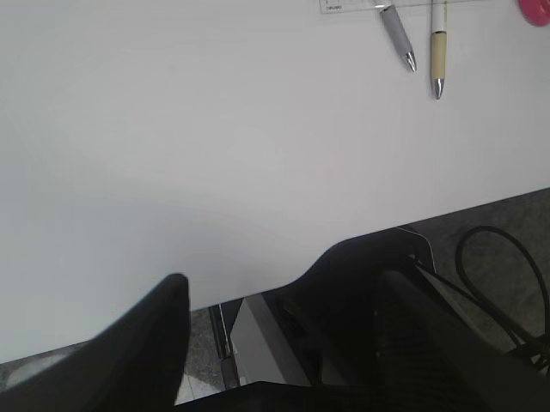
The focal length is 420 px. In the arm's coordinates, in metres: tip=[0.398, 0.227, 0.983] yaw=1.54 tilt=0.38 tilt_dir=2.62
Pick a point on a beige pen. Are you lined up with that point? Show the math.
Beige pen: at (442, 55)
Where the gripper would land: (227, 223)
Error right in the picture ≈ 0.177 m
Error up in the picture ≈ 0.140 m
Picture right, in the arm's axes = (cos(yaw), sin(yaw)) = (cos(1.54), sin(1.54)) = (0.031, 1.000)
Picture up, in the arm's axes = (-sin(yaw), cos(yaw)) = (-1.000, 0.031)
Move = error right × picture right + error up × picture up = 0.177 × (0.031, 1.000) + 0.140 × (-1.000, 0.031) = (-0.135, 0.181) m
Target = tip + move = (0.398, 0.227) + (-0.135, 0.181) = (0.263, 0.408) m
Distance to move = √((-0.135)² + 0.181²) = 0.226 m
Lined up (within 0.02 m)? 0.226 ≥ 0.02, so no
